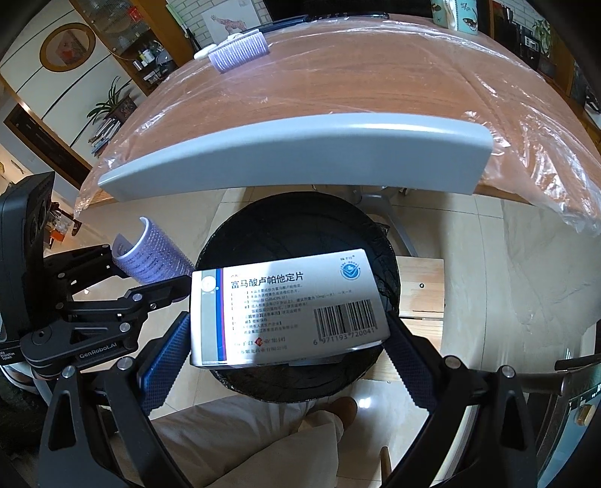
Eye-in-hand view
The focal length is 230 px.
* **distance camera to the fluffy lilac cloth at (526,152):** can't see any fluffy lilac cloth
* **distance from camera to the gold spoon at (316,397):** not in the image
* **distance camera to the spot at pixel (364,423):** 641 millimeters
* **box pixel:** (289,307)
